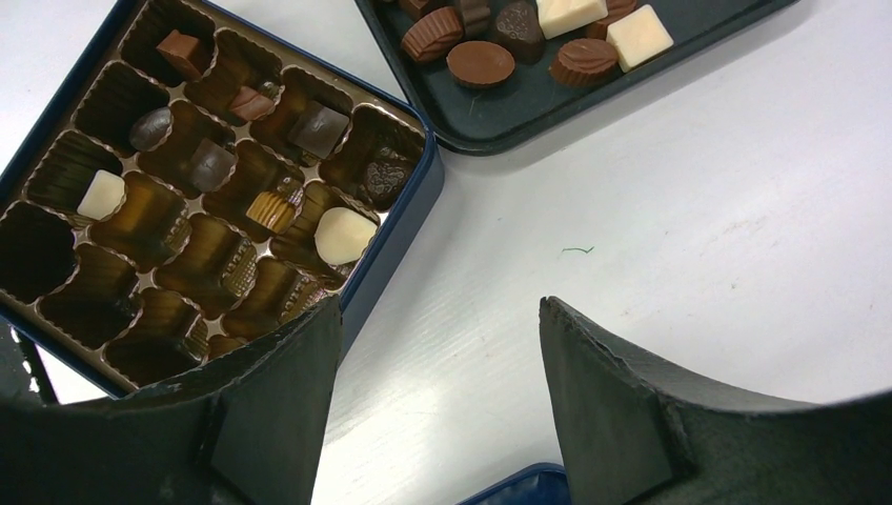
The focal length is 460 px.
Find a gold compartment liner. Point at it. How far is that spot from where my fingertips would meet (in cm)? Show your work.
Where the fingertips would meet: pixel (438, 305), depth ≈ 15.0 cm
Gold compartment liner: pixel (178, 274), depth ≈ 23.0 cm
Forward = object depth − fingertip depth = 23.0 − 15.0 = 8.0 cm
Right of the fingertips ≈ -13.4 cm
Down from the fingertips ≈ -0.7 cm
Straight-line distance = √(forward² + right² + down²) = √(8.0² + (-13.4)² + (-0.7)²) = 15.6 cm
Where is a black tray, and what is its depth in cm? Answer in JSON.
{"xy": [487, 120], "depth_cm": 26.4}
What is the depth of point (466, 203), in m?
0.261
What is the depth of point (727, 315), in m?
0.242
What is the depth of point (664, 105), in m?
0.259
